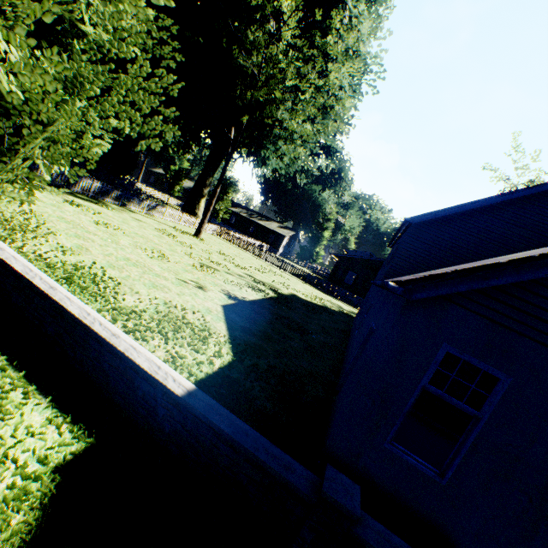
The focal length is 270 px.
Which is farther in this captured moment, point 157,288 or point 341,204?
point 341,204

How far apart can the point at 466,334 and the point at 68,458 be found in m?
5.67

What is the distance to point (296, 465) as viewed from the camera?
332cm

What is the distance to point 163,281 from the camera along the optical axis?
998 centimetres

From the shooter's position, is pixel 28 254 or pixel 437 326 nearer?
pixel 437 326

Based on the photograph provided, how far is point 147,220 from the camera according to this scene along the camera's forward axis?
858 inches

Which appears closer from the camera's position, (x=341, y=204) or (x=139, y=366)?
(x=139, y=366)

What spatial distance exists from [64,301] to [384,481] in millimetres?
6166

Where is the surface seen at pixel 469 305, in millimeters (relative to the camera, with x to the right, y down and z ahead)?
(3157, 504, 4422)

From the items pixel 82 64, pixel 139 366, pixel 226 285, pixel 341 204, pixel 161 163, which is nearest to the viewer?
pixel 82 64

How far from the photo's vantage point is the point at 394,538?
298cm

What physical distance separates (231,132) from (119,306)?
2272cm

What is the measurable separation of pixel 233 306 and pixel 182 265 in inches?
168

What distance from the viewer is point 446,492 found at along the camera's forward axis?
14.6ft

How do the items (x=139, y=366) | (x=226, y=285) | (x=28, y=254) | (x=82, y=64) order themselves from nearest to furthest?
(x=82, y=64)
(x=139, y=366)
(x=28, y=254)
(x=226, y=285)

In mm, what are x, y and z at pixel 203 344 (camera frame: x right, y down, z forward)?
(-1763, 1763, 6840)

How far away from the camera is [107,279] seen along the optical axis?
26.0ft

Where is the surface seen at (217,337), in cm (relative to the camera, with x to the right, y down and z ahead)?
(-155, 176, 757)

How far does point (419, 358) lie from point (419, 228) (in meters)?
10.9

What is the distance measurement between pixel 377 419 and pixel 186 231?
2469cm

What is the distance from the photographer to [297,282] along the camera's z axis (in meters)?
28.6

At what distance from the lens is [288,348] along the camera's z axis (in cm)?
945

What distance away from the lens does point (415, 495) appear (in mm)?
4594
